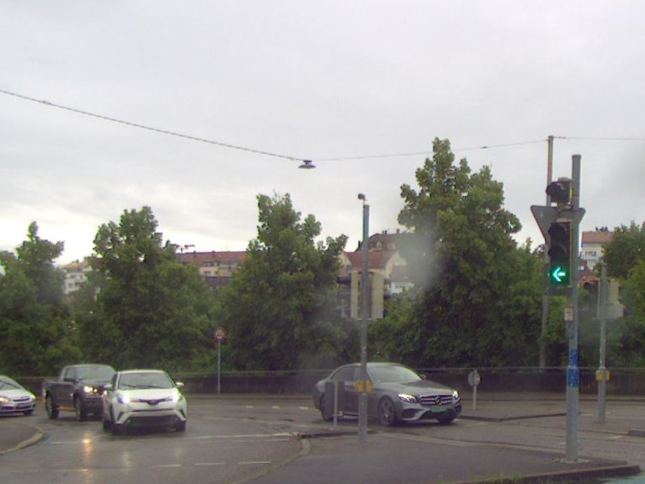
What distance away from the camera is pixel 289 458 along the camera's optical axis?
11.0 metres

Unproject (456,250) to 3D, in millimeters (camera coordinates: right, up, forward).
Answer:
(5224, -350, 32101)

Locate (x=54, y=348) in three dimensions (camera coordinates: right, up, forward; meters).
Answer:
(-15.64, -5.98, 48.21)

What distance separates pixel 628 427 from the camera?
607 inches

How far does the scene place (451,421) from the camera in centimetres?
1788

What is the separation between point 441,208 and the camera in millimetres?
31880

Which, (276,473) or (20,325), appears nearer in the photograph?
(276,473)

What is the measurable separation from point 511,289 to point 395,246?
5.50 m

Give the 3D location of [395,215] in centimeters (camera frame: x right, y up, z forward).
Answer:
(321, 105, 3572)

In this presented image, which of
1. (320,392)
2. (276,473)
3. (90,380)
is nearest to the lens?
(276,473)

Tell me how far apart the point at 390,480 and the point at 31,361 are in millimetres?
43658

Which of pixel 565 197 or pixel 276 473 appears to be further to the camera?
pixel 565 197

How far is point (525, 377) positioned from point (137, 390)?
1627 centimetres

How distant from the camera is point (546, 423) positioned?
16.9 meters

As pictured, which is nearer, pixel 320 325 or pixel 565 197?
pixel 565 197

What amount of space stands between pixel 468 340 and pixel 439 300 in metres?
2.84

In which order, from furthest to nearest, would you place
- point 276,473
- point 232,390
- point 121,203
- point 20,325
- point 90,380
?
point 20,325 → point 121,203 → point 232,390 → point 90,380 → point 276,473

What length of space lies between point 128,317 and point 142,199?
6.42m

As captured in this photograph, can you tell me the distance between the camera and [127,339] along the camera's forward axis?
4437 centimetres

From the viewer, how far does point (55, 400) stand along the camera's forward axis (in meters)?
29.1

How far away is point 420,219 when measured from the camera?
114 feet

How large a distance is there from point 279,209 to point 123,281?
10262 millimetres

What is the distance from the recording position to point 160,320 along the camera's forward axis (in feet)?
144
